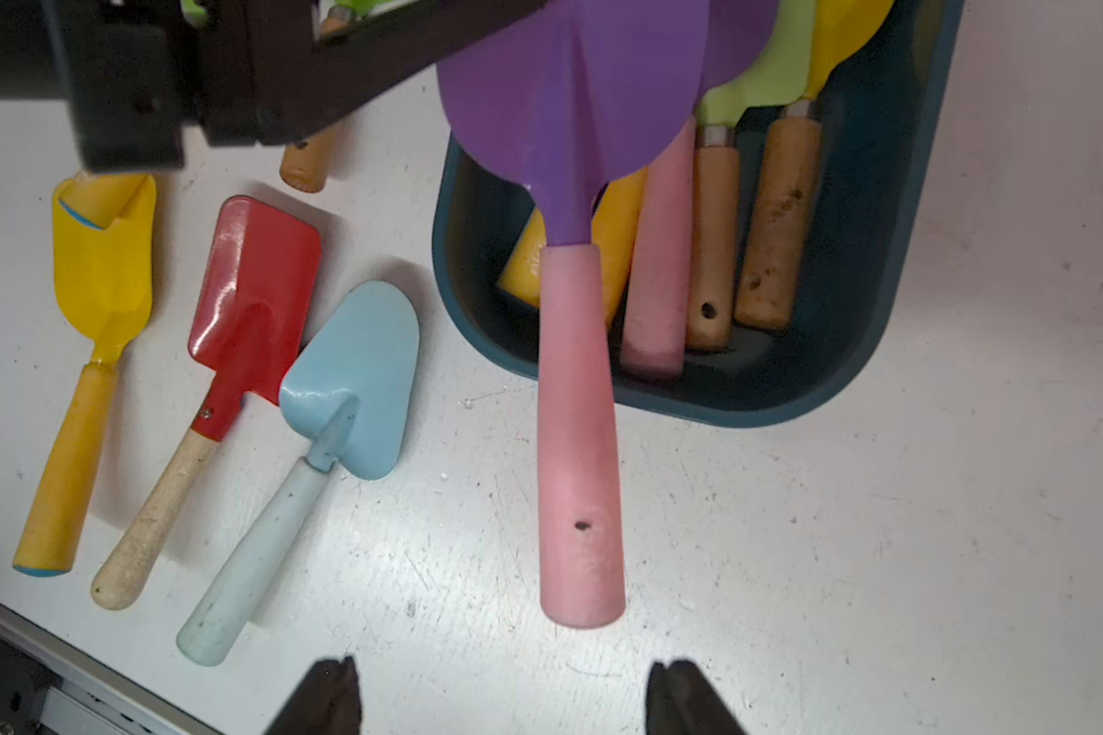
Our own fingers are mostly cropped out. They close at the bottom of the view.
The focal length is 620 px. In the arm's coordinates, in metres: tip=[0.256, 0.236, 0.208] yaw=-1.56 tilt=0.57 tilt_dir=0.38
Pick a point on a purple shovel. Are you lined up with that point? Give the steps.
Purple shovel: at (568, 206)
Going straight down, the gripper lands at: (583, 559)
Offset right in the picture ≈ -0.004 m
Offset up in the picture ≈ 0.093 m
Picture right, in the arm's axes = (cos(yaw), sin(yaw)) = (cos(-1.56), sin(-1.56)) = (0.011, -1.000)
Picture up, in the arm's axes = (-sin(yaw), cos(yaw)) = (1.000, 0.011)
Move = offset right * picture right + offset up * picture up = -0.004 * (0.011, -1.000) + 0.093 * (1.000, 0.011) = (0.093, 0.005) m
Goal = tip + move = (0.256, 0.236) + (0.093, 0.005) = (0.349, 0.241) m
Length of the move = sqrt(0.093^2 + 0.005^2) = 0.093 m
Lined up (within 0.02 m)? 0.093 >= 0.02, so no
